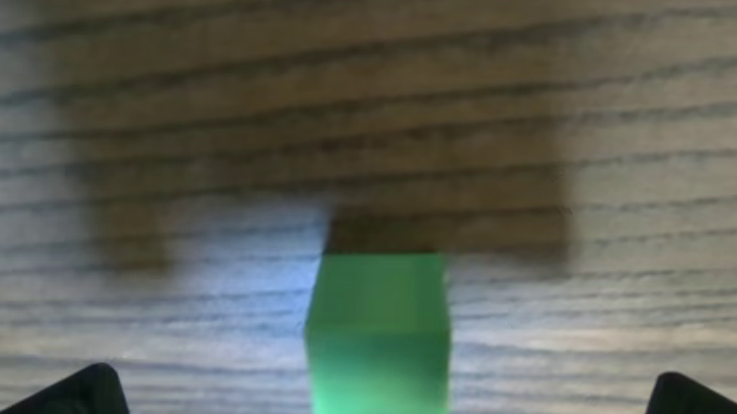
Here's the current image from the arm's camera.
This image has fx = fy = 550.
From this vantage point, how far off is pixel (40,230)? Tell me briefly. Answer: The range from the camera to pixel (40,230) is 5.0 in.
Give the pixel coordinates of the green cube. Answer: (380,345)
